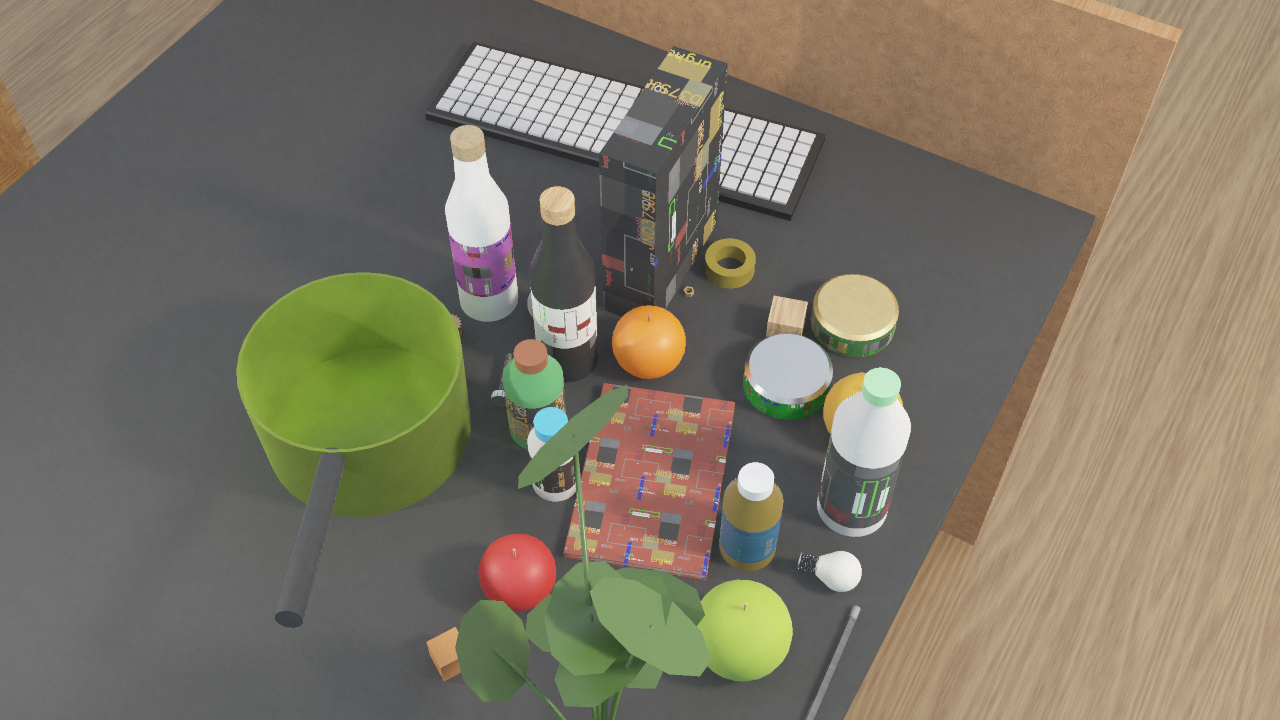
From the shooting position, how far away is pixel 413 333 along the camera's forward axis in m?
1.355

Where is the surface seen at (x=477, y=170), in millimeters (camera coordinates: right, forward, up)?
(-148, 1261, 172)

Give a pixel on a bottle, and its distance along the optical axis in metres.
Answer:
(864, 456), 1.159 metres

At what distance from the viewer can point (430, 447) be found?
1238mm

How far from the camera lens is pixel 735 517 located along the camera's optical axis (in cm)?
118.2

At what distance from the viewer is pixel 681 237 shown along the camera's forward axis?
1380mm

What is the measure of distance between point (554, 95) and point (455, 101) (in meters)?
0.113

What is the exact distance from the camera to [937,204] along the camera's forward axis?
59.42 inches

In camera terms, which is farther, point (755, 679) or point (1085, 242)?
point (1085, 242)

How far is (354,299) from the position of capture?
1327 millimetres

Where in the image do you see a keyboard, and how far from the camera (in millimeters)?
(596, 107), 1578 millimeters

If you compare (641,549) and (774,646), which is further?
(641,549)

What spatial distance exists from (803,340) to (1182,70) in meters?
1.707

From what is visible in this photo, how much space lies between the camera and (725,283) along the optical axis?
1.433m

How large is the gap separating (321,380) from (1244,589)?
1.413 metres

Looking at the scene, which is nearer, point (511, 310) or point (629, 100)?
point (511, 310)

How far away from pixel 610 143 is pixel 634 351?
7.99 inches

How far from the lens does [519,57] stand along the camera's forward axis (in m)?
1.628

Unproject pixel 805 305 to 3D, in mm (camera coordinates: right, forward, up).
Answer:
(165, 1382, 54)
